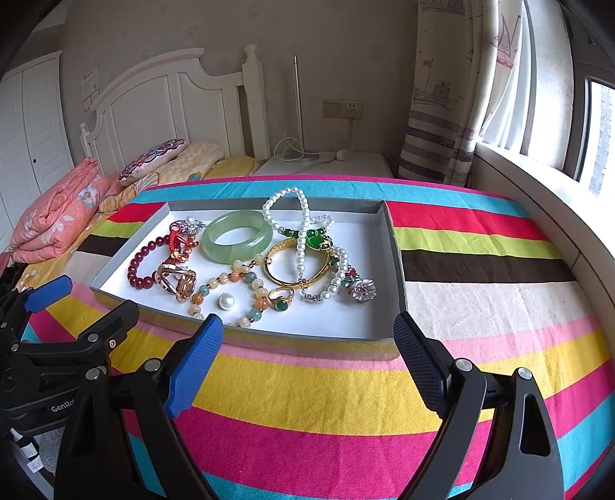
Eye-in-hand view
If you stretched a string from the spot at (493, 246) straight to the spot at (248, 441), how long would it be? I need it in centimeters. Around 31.4 cm.
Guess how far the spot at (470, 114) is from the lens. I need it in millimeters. Around 378 mm.
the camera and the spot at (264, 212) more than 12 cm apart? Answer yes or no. Yes.
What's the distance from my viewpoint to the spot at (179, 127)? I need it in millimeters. Around 986 mm.
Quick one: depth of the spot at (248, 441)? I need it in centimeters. Around 10.5 cm.
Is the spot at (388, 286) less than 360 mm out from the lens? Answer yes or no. Yes.
